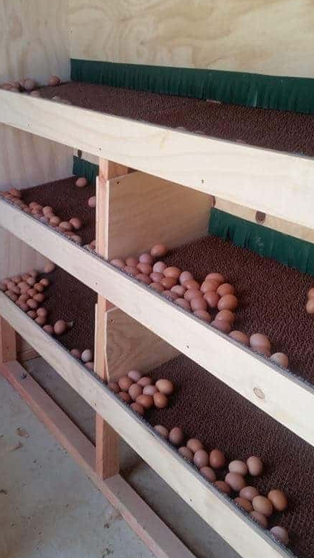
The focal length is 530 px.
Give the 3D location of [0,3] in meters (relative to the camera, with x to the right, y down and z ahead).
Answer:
(-0.45, -0.79, 1.49)

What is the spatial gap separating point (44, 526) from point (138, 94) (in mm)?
1067

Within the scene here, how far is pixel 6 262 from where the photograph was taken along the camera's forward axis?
70.0 inches

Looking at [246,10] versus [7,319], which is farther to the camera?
[7,319]

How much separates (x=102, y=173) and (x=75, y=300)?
0.68 m

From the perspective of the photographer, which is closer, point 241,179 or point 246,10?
point 241,179

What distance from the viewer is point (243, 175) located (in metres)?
0.74

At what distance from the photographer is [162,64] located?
52.5 inches

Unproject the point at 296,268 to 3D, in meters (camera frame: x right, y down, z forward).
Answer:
(0.31, -0.02, 1.17)

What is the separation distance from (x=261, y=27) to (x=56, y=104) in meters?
0.46

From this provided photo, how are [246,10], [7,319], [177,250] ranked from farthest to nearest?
[7,319] → [177,250] → [246,10]

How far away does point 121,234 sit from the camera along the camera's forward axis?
115 cm

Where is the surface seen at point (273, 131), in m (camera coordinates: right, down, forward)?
(0.19, -0.24, 0.85)

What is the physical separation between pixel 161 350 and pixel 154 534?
43cm

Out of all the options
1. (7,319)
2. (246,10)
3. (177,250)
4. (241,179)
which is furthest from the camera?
(7,319)

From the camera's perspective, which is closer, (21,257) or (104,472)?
(104,472)

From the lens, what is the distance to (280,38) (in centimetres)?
102

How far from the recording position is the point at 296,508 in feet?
3.19

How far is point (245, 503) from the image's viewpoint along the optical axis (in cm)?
96

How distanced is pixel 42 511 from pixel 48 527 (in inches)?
2.0

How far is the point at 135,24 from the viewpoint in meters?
1.37

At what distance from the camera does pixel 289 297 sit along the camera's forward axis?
1.05m

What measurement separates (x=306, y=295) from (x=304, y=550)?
450 millimetres
